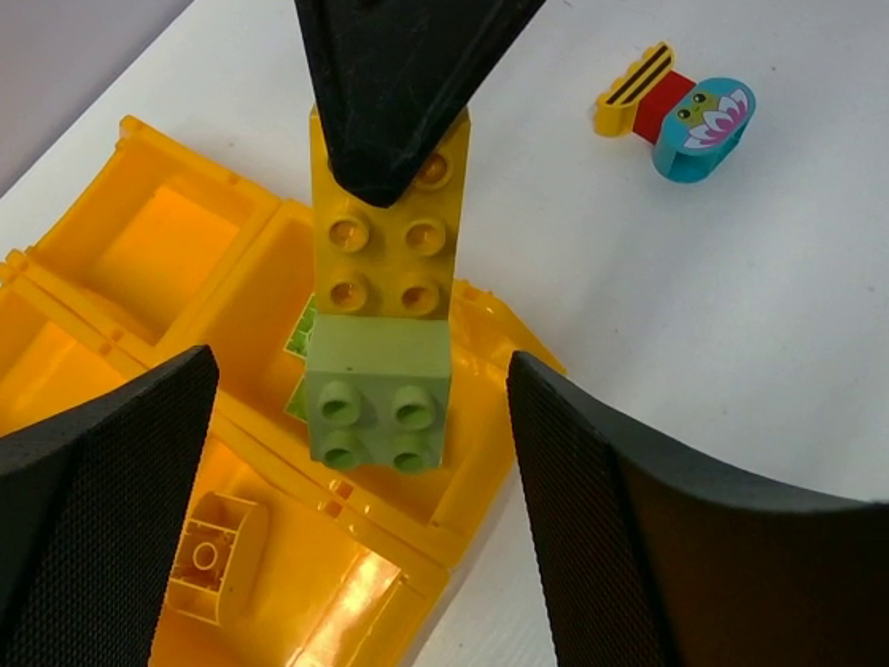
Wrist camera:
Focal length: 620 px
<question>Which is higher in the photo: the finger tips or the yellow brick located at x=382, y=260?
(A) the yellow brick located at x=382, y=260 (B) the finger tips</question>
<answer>A</answer>
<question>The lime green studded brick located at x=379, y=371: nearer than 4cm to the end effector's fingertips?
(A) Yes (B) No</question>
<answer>A</answer>
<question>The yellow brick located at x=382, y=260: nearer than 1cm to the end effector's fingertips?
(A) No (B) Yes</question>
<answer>A</answer>
